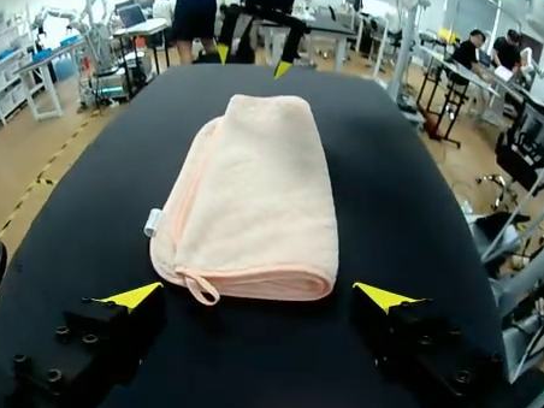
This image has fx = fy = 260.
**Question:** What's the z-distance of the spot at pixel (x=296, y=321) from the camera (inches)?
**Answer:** 8.7

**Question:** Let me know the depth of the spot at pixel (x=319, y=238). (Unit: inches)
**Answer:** 9.7

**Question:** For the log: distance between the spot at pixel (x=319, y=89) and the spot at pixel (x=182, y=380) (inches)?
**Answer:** 24.9

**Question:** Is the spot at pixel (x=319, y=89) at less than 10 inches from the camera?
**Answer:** Nope.

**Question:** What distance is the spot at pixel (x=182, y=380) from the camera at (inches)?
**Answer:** 6.8

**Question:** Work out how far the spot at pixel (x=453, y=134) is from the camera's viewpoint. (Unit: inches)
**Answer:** 83.0

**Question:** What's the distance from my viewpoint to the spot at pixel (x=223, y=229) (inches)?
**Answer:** 9.8

